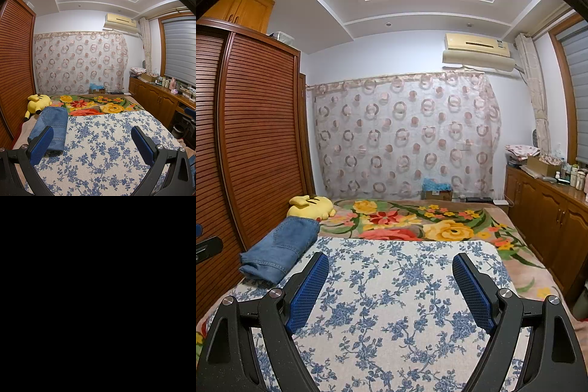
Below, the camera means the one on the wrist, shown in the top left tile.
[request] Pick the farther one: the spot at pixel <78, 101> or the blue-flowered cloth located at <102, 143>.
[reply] The spot at pixel <78, 101>
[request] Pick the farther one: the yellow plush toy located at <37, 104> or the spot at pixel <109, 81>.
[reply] The spot at pixel <109, 81>
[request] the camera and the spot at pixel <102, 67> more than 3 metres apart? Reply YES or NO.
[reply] NO
